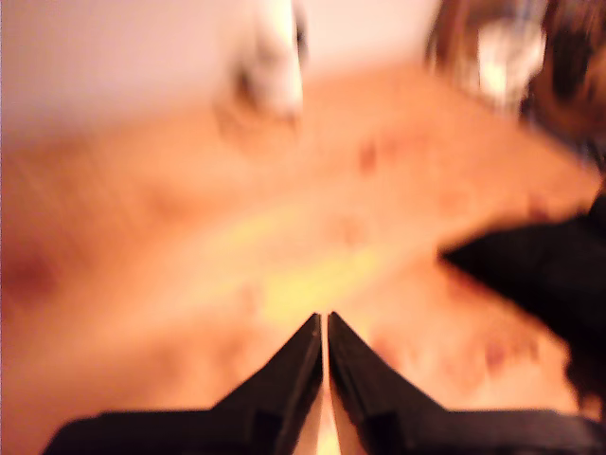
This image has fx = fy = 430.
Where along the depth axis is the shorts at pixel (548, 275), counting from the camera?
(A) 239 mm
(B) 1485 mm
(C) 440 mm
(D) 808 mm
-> (C)
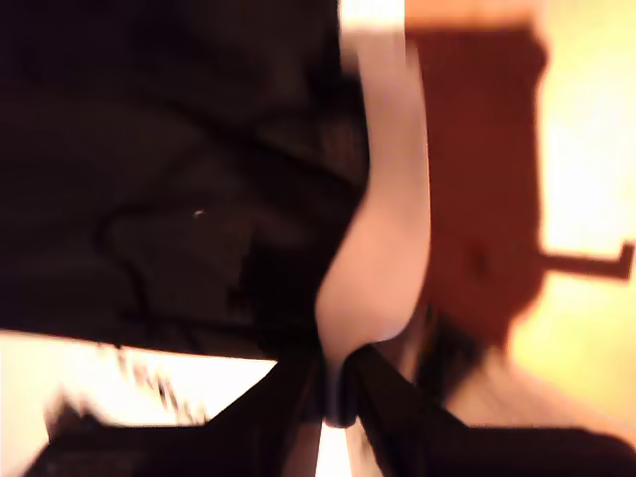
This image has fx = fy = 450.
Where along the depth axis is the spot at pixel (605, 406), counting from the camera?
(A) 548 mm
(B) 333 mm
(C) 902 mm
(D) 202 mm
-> (D)
